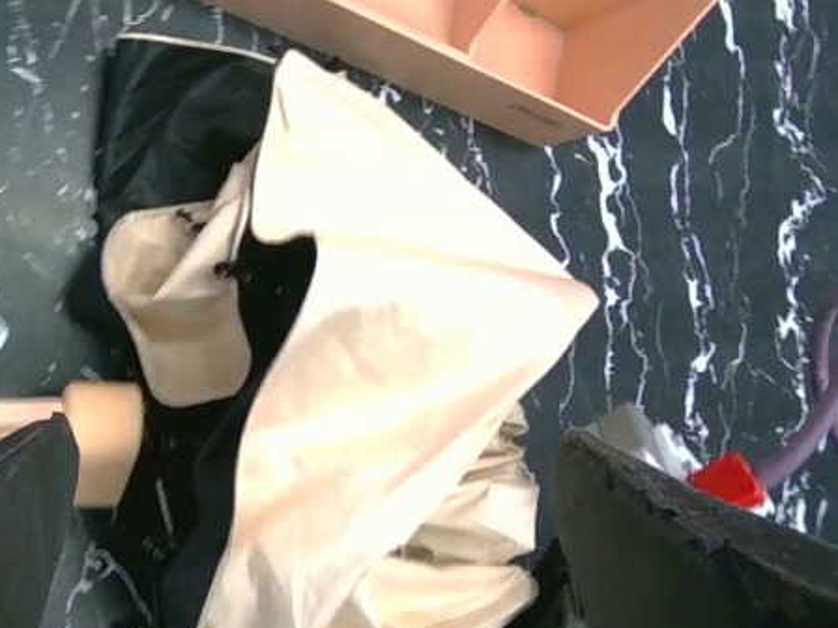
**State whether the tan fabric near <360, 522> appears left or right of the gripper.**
Right.

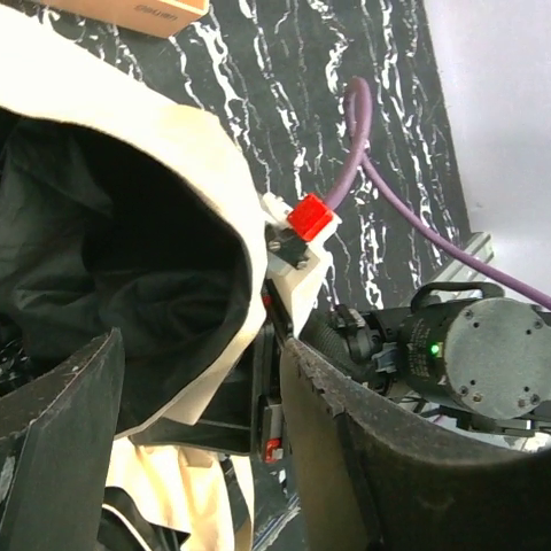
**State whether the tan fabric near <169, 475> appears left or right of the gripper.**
Left.

